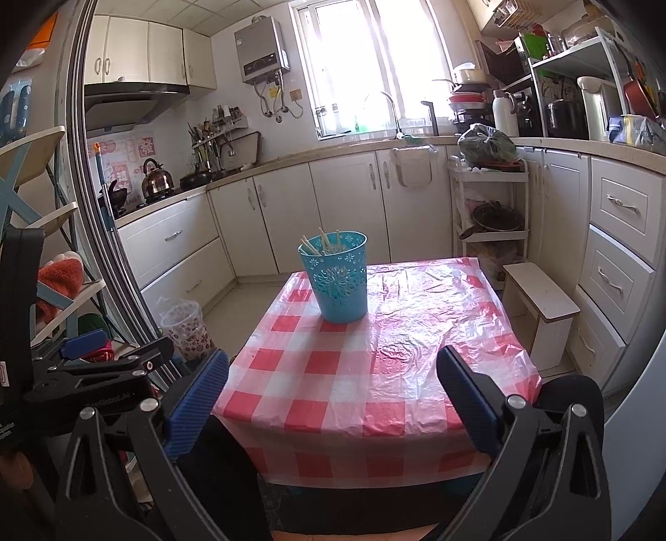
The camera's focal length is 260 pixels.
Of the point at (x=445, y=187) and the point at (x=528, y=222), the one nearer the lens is the point at (x=528, y=222).
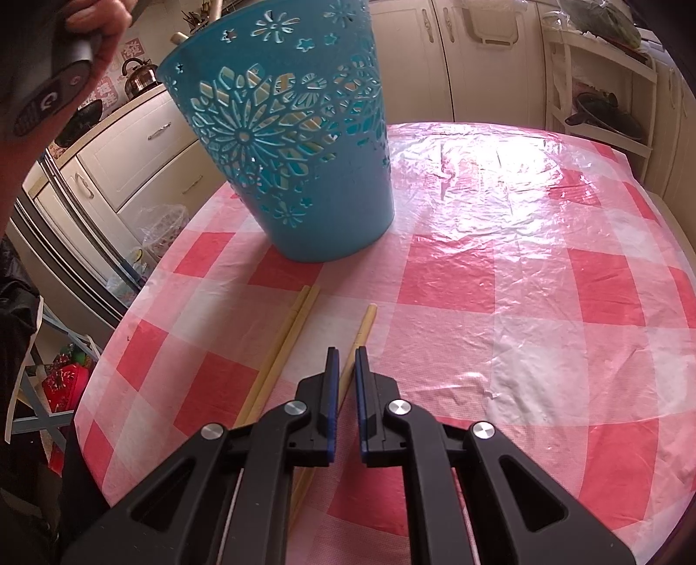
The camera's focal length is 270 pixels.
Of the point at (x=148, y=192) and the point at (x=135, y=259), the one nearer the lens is the point at (x=135, y=259).
